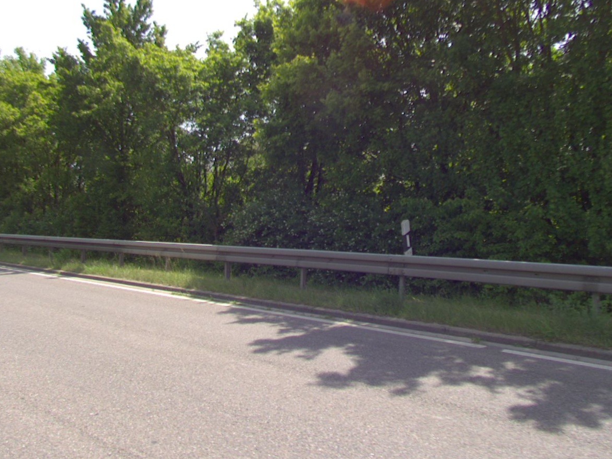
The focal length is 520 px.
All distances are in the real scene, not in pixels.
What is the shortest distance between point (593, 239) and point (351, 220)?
4355 millimetres

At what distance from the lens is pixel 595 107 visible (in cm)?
859

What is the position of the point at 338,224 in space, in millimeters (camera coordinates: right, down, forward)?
(701, -107, 11376)

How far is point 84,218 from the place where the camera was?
19.8 meters

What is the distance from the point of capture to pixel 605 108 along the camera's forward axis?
855cm

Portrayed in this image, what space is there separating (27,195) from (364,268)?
68.0 feet

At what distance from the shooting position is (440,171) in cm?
1042

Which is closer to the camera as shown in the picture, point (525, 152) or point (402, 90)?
point (525, 152)

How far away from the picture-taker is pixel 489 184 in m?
9.61

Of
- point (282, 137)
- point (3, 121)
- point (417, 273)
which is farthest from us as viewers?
point (3, 121)

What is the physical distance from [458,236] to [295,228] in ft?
13.2

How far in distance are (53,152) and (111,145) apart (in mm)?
6645

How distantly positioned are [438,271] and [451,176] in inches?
127

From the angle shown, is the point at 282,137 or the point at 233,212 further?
the point at 233,212

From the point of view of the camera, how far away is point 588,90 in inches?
335

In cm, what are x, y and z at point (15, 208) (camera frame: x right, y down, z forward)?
(-1502, -104, 2640)

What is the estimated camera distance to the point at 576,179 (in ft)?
31.3

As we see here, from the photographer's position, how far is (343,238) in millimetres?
11171

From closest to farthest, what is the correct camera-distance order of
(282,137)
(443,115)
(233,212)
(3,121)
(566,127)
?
(566,127) → (443,115) → (282,137) → (233,212) → (3,121)

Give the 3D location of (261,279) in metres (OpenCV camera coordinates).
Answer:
(-1.11, 1.20, 12.98)

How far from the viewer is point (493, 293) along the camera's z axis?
9356 millimetres

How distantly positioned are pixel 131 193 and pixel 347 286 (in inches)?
378
